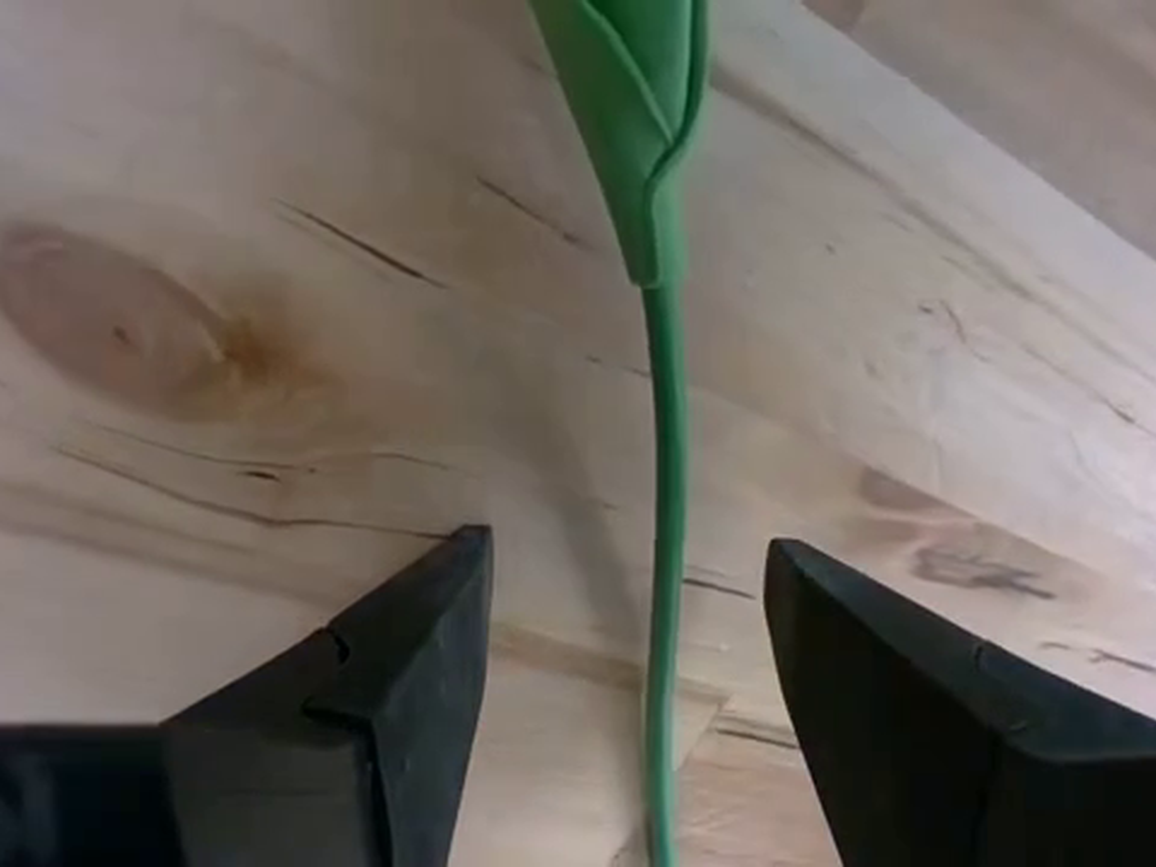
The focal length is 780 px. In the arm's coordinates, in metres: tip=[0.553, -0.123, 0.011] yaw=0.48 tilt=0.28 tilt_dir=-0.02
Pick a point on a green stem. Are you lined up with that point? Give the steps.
Green stem: at (670, 485)
Where the gripper would land: (640, 575)
Gap right in the image ≈ 0.002 m
Gap up in the image ≈ 0.017 m
Image right, in the arm's axes = (cos(yaw), sin(yaw)) = (cos(0.48), sin(0.48)) = (0.887, 0.462)
Image up, in the arm's axes = (-sin(yaw), cos(yaw)) = (-0.462, 0.887)
Move = gap right × image right + gap up × image up = 0.002 × (0.887, 0.462) + 0.017 × (-0.462, 0.887) = (-0.006, 0.016) m
New position = tip + move = (0.553, -0.123) + (-0.006, 0.016) = (0.547, -0.107) m
Distance to move = √((-0.006)² + 0.016²) = 0.017 m
Lined up (within 0.02 m)? 0.017 < 0.02, so yes
